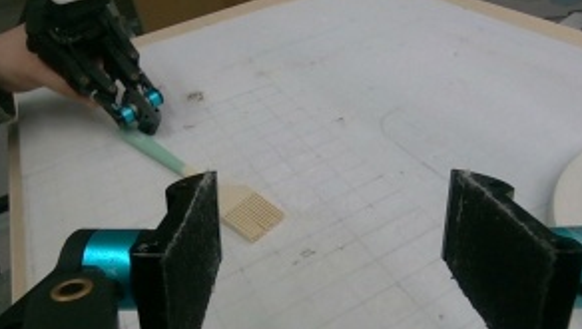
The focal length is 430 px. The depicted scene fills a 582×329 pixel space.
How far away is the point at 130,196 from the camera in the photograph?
1.078ft

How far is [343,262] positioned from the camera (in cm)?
25.4

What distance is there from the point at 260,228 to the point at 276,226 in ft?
0.040

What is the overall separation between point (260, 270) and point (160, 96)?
213 millimetres

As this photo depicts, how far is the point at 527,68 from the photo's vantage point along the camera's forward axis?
15.63 inches

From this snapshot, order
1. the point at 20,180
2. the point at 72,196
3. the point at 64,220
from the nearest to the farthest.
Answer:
the point at 64,220 → the point at 72,196 → the point at 20,180

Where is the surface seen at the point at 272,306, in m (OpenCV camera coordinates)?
(-0.011, 0.079, 0.237)

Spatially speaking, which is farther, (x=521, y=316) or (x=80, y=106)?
(x=80, y=106)

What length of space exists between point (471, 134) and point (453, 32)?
19.0 cm

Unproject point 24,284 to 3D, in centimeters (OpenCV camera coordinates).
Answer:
(-17.2, 7.7, 27.4)

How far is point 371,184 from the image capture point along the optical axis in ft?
0.997

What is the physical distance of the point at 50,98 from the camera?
19.05 inches

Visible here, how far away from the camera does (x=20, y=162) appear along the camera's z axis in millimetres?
387

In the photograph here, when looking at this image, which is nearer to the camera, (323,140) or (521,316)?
(521,316)

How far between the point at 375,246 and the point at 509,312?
0.598ft

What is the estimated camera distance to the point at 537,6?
6.863 feet

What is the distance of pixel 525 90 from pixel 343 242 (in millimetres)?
226

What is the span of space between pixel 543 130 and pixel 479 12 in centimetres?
23.8

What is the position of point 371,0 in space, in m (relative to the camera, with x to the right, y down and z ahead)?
(0.106, -0.215, 0.583)

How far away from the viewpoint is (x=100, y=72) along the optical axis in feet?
1.237

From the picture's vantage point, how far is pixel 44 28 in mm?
359

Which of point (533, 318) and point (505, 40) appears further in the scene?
point (505, 40)

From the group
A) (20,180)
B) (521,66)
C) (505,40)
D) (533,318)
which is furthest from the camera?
(505,40)
